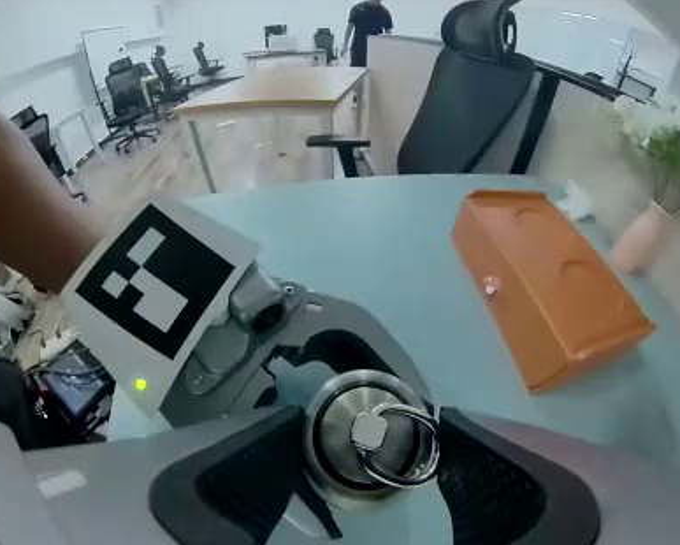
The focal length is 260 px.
Euclidean distance the lid at (371,436) to the orange box at (547,282): 25 cm
point (417,276)–point (266,74) distance: 188 cm
point (224,141) depth (from camera): 276 cm
nearest to cam (the lid at (371,436)|the orange box at (547,282)): the lid
point (501,262) / point (266,94) distance: 128 cm
point (266,94) to point (501,262) depth separation: 83 cm
